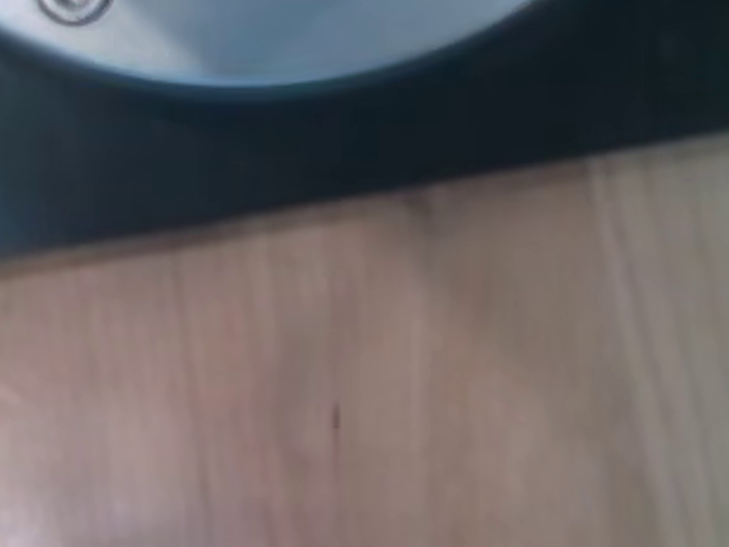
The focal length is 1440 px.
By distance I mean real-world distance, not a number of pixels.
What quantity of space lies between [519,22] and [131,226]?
0.165ft

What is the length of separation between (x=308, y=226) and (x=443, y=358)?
2.3cm

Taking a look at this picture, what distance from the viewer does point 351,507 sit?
173mm

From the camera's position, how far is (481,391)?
17.5cm

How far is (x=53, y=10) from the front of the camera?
0.15 meters

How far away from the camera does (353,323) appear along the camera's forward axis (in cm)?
17.5

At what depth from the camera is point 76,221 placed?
0.556ft

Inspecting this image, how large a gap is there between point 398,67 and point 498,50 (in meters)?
0.01

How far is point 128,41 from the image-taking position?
15.6 cm

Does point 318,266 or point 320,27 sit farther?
point 318,266

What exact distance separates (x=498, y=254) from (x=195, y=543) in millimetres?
50

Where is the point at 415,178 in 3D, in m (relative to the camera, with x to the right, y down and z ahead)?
(0.006, -0.011, 0.172)

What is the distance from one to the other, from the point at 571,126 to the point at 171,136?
0.155 ft

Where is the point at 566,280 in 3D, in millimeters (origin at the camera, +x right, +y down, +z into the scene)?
(24, 1, 177)

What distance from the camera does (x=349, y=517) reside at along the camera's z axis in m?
0.17

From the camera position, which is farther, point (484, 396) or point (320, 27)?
point (484, 396)

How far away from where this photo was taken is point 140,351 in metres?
0.17

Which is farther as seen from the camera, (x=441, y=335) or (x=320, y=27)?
(x=441, y=335)

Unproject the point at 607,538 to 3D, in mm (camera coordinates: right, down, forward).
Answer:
(29, 32, 175)

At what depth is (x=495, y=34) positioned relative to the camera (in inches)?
6.30
